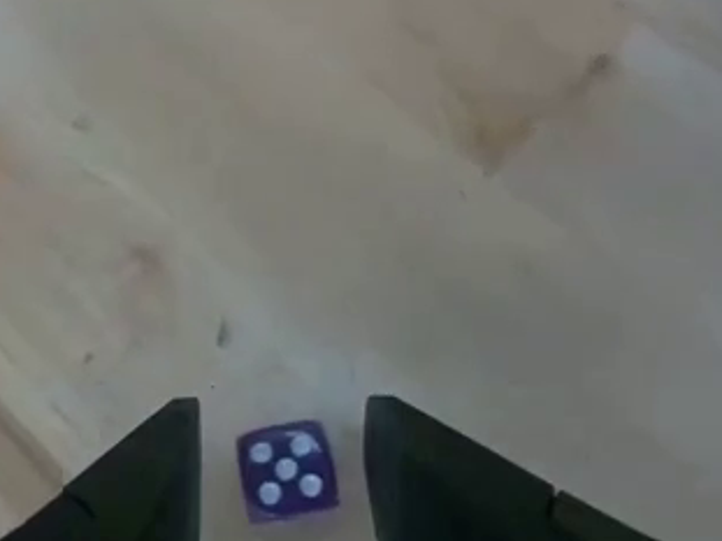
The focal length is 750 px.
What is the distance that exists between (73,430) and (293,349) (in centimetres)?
3.9

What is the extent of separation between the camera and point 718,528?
0.126m

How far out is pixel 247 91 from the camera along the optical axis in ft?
0.467

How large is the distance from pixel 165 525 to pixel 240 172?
0.079m

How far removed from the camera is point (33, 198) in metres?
0.131

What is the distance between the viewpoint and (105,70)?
0.463ft

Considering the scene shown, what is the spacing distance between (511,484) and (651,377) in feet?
0.199

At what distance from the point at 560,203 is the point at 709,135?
0.099ft

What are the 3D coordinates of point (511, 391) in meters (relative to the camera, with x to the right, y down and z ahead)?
(0.024, 0.020, 0.129)

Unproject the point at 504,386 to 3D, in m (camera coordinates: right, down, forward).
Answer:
(0.023, 0.019, 0.129)

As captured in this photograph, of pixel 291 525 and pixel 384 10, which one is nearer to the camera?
pixel 291 525

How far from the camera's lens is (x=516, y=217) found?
0.456ft

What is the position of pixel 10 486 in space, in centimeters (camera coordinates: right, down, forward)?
(-5.7, 3.6, 11.4)

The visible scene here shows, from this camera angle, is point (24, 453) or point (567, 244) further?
point (567, 244)

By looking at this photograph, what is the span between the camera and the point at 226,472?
0.119 metres

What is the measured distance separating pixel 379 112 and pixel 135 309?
0.058 m

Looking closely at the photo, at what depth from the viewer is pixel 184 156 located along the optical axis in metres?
0.137

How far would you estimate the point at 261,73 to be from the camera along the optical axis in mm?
144

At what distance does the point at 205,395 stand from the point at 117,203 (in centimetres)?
3.9

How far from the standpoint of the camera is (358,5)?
0.151 meters
